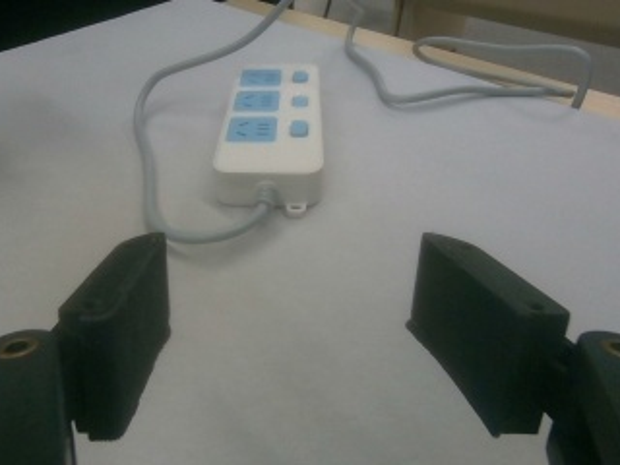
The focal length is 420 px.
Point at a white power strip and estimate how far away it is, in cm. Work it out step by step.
Position in the image: (272, 146)
Edge pixels: (219, 140), (320, 140)
Size in pixels = 320 - 219 = 101 px
Real size ≈ 6.8 cm
Distance from the camera = focal length · real size / size in pixels = 420 · 6.8 / 101 = 28.3 cm
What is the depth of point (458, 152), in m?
0.317
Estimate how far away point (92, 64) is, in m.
0.458
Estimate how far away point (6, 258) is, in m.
0.256
